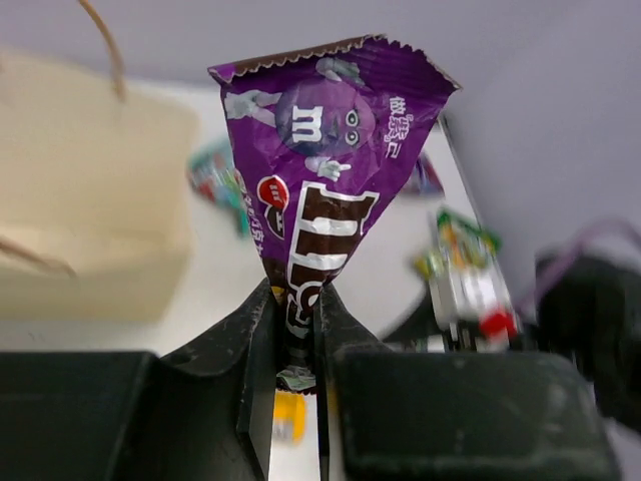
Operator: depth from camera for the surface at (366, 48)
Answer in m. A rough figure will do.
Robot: 0.10
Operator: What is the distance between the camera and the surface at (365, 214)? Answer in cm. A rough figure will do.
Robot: 11
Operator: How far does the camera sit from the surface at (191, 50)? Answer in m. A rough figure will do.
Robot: 0.55
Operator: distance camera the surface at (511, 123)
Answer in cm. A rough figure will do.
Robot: 77
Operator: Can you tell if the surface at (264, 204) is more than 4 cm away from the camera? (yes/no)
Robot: yes
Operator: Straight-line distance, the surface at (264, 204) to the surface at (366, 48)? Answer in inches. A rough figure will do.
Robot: 2
